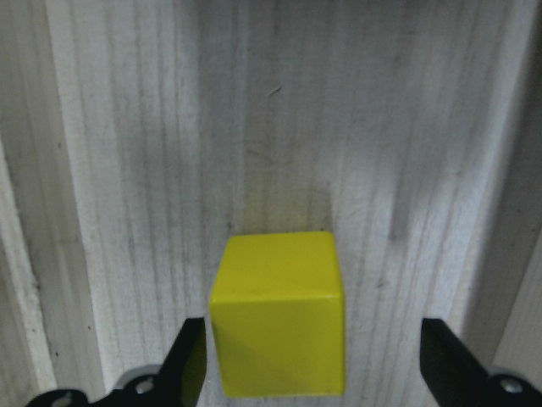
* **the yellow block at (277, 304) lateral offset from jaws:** 1 cm left
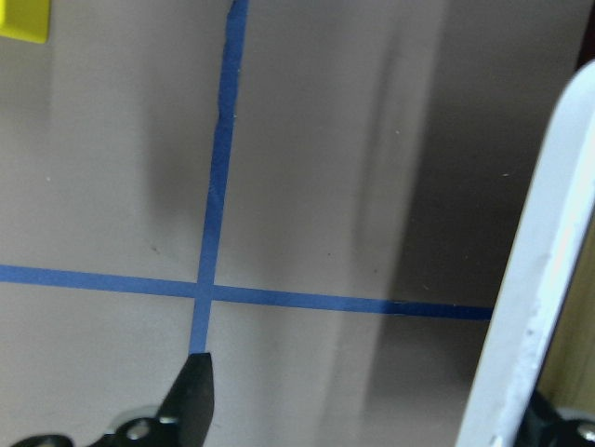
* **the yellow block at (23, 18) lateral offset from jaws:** 13 cm left
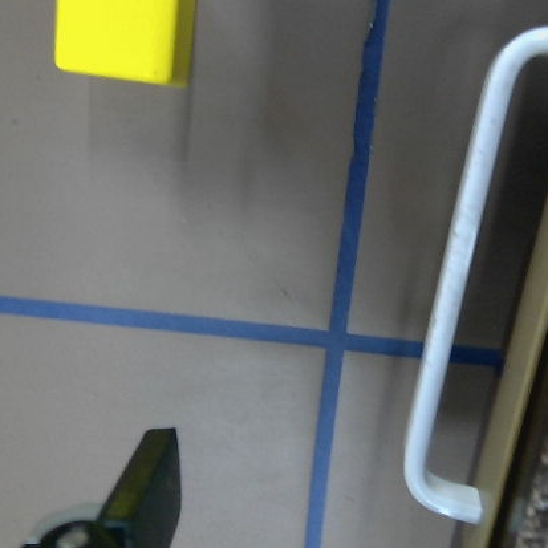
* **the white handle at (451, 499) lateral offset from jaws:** 4 cm right
